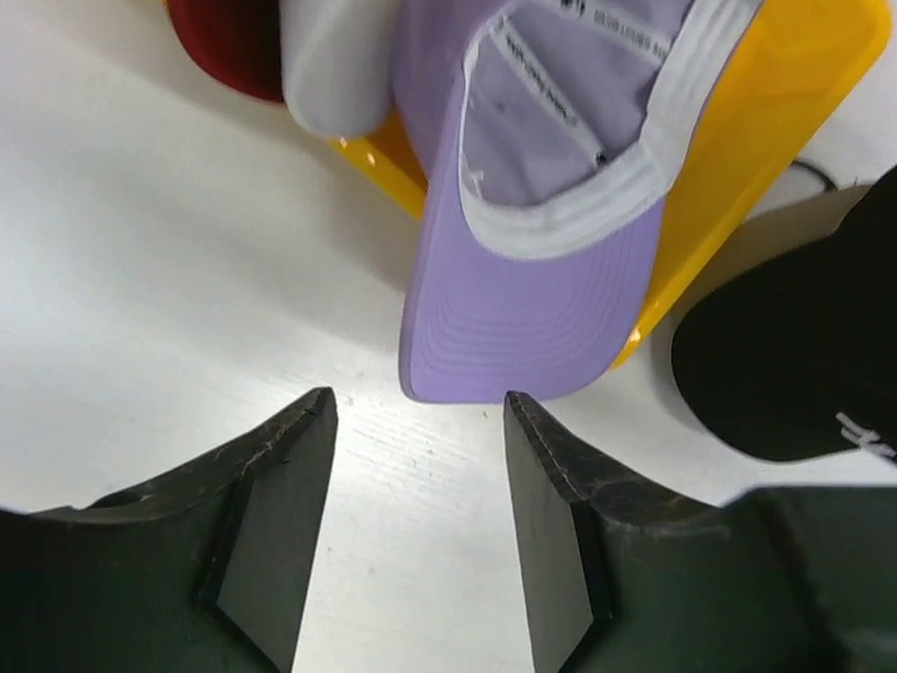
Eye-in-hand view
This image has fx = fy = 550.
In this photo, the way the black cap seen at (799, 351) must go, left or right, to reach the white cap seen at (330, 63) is left.
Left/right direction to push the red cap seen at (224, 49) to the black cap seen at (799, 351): right.
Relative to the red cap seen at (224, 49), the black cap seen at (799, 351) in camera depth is farther.
